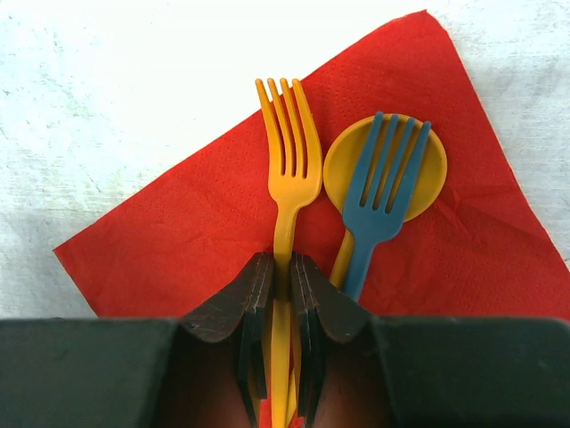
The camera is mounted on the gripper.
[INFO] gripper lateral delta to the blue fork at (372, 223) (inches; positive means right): 1.4
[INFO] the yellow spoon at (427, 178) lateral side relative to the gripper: right
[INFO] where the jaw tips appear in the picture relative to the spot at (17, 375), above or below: above
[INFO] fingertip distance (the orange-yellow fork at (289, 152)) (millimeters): 45
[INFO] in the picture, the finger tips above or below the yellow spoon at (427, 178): below
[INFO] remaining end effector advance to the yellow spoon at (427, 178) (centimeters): 0.6
